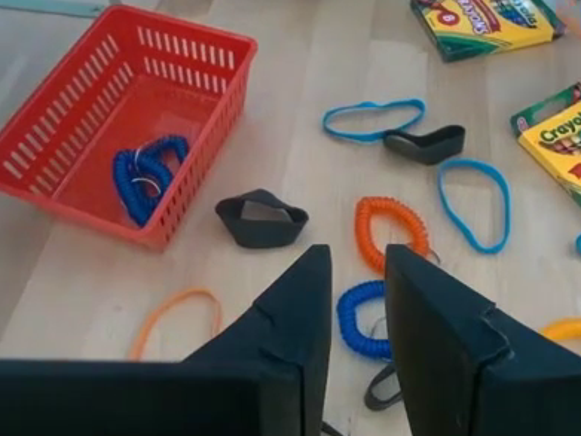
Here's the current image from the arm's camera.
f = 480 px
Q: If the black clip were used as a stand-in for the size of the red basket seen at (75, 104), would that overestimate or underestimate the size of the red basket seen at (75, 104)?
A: underestimate
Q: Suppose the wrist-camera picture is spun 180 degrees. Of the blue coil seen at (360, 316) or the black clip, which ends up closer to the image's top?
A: the blue coil
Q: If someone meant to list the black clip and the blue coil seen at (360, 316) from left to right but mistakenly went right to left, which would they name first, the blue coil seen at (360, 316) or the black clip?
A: the blue coil
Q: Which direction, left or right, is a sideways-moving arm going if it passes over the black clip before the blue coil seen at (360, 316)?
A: right
